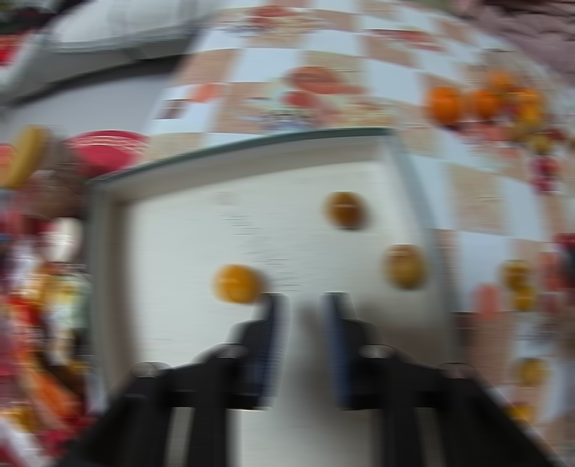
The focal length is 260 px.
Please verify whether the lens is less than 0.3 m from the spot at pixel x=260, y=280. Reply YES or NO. YES
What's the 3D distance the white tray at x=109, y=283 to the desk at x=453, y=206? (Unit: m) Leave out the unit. 0.262
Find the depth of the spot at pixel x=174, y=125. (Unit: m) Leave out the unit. 0.205
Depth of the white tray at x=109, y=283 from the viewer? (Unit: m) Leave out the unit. 0.150
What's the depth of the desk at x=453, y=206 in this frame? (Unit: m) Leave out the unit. 0.181
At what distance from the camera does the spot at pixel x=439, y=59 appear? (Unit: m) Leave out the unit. 0.244
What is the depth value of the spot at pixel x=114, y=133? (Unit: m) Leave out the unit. 0.449
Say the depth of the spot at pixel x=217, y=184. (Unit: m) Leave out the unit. 0.181
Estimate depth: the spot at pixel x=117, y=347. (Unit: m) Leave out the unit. 0.140
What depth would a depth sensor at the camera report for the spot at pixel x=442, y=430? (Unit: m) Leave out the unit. 0.050
